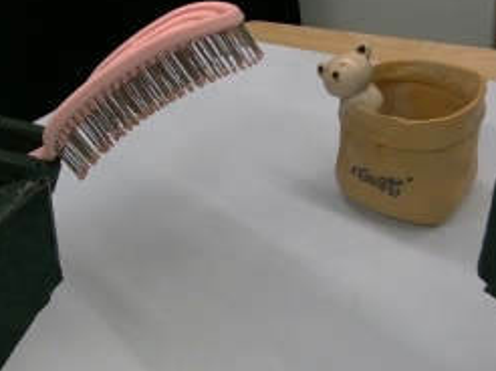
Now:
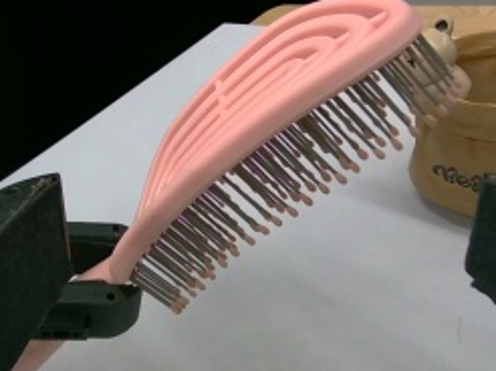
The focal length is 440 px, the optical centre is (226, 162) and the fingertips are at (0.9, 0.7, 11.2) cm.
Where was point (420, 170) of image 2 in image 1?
[342, 171]
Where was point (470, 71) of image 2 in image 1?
[387, 91]
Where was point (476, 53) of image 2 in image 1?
[395, 77]
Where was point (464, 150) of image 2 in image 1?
[374, 154]
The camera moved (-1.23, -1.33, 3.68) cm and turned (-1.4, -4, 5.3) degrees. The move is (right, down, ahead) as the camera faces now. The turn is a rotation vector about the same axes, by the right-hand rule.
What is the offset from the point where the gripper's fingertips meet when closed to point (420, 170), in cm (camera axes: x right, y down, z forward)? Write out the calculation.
In image 1: (342, 171)
Lens distortion: small
With the camera's turn undone = (342, 171) rotated by (1.4, 4, -5.3) degrees = (375, 148)
Parallax in x = 375 - 420 = -45 px
Pixels from centre = 375 - 226 = 149 px
Depth = (focal length · move right - pixels from centre · move ahead) / parallax = (440 · (-1.23) - 149 · 3.68) / (-45) = (-541.2 - 548.32) / (-45) = -1089.52 / (-45) = 24.2 cm
Right of the camera = (x - centre x) · depth / focal length = (420 - 226) · 24.2 / 440 = 10.7 cm
Down from the camera = (y - centre y) · depth / focal length = (170 - 162) · 24.2 / 440 = 0.4 cm
Offset = (right, down, depth) - fingertips = (10.7, 0.4, 24.2) - (0.9, 0.7, 11.2) = (9.8, -0.3, 13.0) cm
Between the fingers? no
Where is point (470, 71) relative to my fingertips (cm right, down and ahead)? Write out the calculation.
In image 1: (387, 91)
Lens distortion: small
With the camera's turn undone = (387, 91) rotated by (1.4, 4, -5.3) degrees = (416, 61)
Parallax in x = 416 - 470 = -54 px
Pixels from centre = 416 - 226 = 190 px
Depth = (focal length · move right - pixels from centre · move ahead) / parallax = (440 · (-1.23) - 190 · 3.68) / (-54) = (-541.2 - 699.2) / (-54) = -1240.4 / (-54) = 23.0 cm
Right of the camera ≈ 12.9 cm
Down from the camera ≈ -4.8 cm
Offset = (right, down, depth) - fingertips = (12.9, -4.8, 23.0) - (0.9, 0.7, 11.2) = (12.0, -5.5, 11.8) cm
Between the fingers? no
